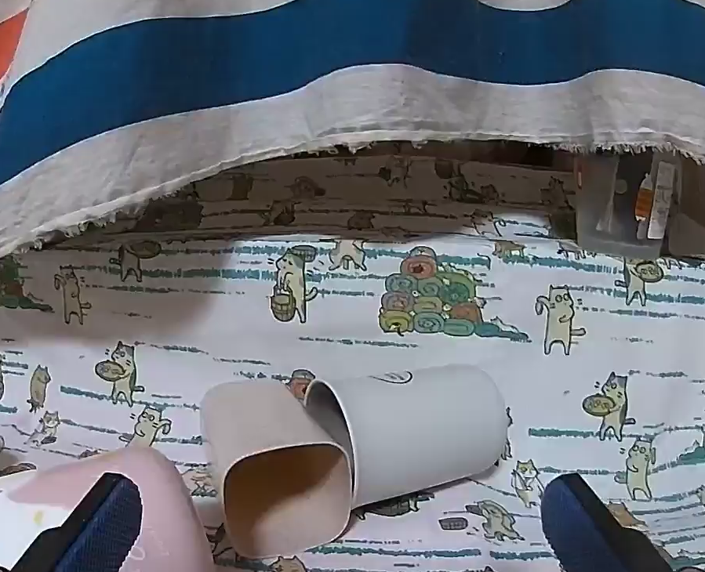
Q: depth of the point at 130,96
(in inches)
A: 9.7 inches.
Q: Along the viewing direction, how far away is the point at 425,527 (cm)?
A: 25.4 centimeters from the camera.
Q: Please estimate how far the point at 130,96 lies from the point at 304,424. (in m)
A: 0.213 meters
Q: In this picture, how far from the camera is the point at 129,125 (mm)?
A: I'd estimate 250 millimeters.
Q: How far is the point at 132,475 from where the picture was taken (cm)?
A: It's 16.4 centimeters away.
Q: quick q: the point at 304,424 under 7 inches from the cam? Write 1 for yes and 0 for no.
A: 0
